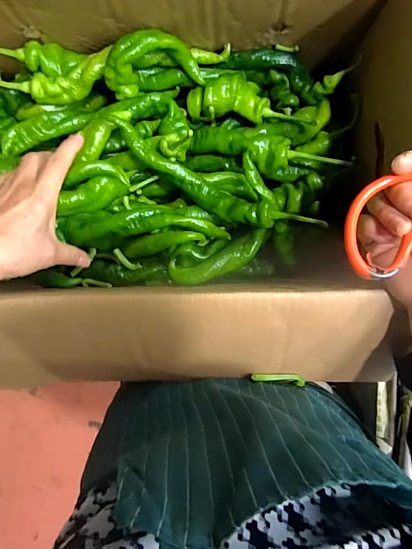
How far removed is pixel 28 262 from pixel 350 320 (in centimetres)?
28.9

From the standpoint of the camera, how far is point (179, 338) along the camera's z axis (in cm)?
34.7

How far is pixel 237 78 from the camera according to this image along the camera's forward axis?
1.454ft

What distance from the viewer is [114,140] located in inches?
17.81

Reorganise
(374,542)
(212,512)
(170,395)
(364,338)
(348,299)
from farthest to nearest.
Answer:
(170,395)
(364,338)
(348,299)
(374,542)
(212,512)

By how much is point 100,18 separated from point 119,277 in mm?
287

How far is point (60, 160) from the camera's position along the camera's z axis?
355 millimetres

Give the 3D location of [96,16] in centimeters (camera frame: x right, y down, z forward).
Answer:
(-11.9, -28.2, 39.5)

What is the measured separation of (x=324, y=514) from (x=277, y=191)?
0.338 metres

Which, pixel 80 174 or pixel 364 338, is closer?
pixel 364 338

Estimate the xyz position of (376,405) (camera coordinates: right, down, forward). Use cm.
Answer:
(20.3, 15.6, 44.0)

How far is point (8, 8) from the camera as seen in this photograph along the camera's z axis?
0.387m

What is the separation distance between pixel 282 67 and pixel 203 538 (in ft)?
1.614

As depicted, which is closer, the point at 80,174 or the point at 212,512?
the point at 212,512

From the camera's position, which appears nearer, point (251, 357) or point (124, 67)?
point (251, 357)

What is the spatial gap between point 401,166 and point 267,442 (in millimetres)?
205

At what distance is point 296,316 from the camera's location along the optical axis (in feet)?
1.038

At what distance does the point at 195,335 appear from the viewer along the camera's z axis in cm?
34.3

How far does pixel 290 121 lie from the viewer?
1.520ft

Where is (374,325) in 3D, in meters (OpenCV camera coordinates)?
(0.148, 0.045, 0.323)

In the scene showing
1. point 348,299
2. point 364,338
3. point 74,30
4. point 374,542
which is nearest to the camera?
point 374,542

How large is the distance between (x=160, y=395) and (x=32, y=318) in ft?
0.492

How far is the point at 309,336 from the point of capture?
336mm
